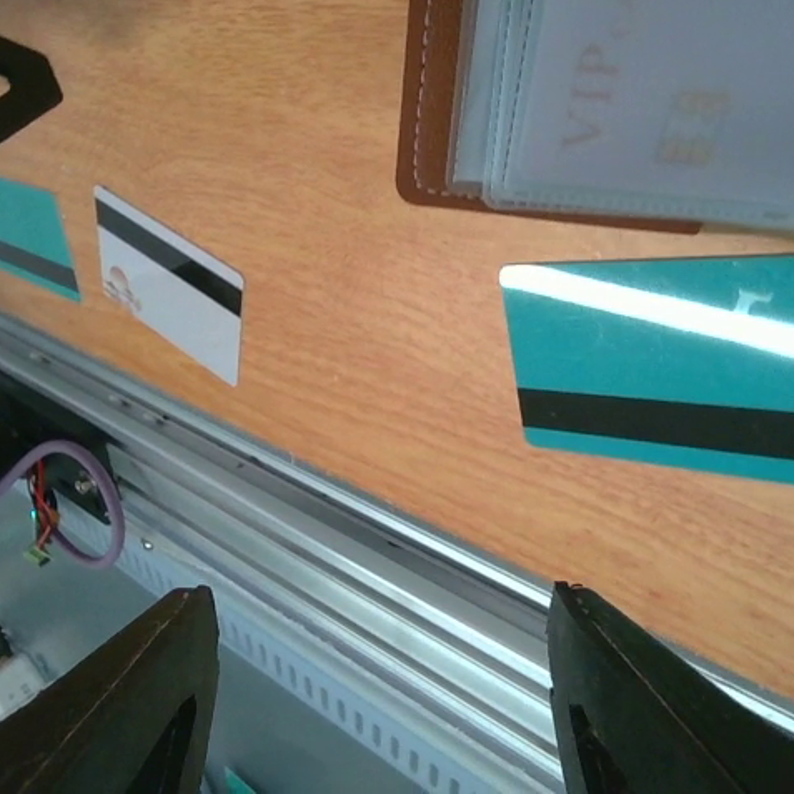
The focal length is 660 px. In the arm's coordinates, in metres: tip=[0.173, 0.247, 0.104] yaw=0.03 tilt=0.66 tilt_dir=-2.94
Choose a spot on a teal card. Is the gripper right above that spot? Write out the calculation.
Teal card: pixel (754, 365)
Going straight down, the gripper lands at: (620, 364)
Offset right in the image ≈ 0.027 m
Offset up in the image ≈ 0.008 m
Image right, in the arm's axes = (cos(yaw), sin(yaw)) = (cos(0.03), sin(0.03)) = (1.000, 0.030)
Image up, in the arm's axes = (-sin(yaw), cos(yaw)) = (-0.030, 1.000)
Move = offset right · image right + offset up · image up = 0.027 · (1.000, 0.030) + 0.008 · (-0.030, 1.000) = (0.027, 0.009) m
New position = tip + move = (0.173, 0.247) + (0.027, 0.009) = (0.200, 0.256) m
Distance to move = √(0.027² + 0.009²) = 0.028 m
Lined up (within 0.02 m)? 0.028 ≥ 0.02, so no
